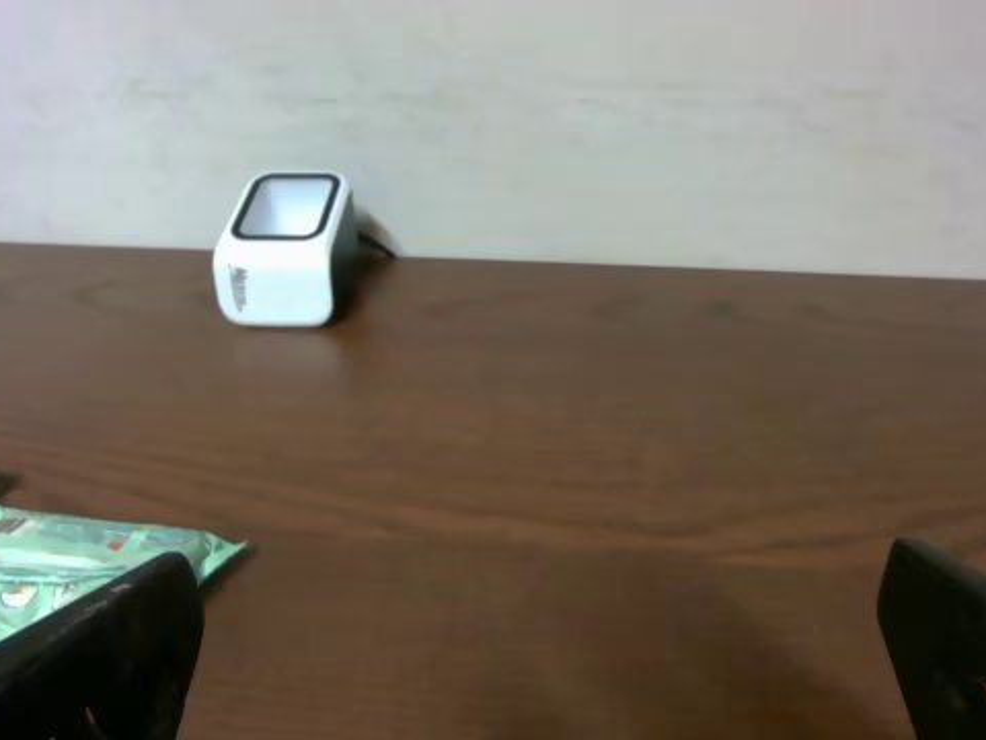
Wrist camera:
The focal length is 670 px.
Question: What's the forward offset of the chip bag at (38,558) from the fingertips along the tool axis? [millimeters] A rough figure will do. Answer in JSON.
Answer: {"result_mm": 143}

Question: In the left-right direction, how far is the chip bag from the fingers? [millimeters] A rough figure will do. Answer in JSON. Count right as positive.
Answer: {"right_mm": -204}

